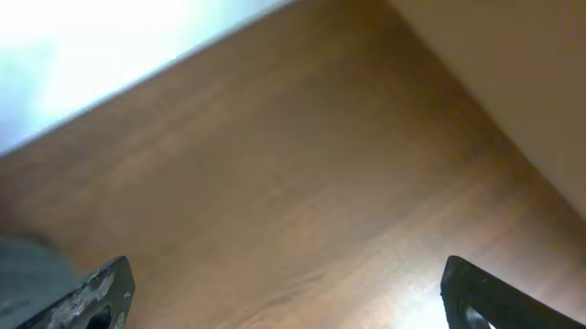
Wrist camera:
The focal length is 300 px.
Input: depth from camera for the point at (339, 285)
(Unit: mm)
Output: Approx. 412 mm.
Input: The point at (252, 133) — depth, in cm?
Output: Approx. 46.8 cm.
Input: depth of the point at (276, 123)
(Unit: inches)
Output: Approx. 18.7 in.
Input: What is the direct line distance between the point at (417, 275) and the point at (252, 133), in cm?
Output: Approx. 32.0 cm.
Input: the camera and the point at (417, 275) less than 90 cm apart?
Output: Yes.
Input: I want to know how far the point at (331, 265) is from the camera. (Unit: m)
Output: Approx. 0.418 m.
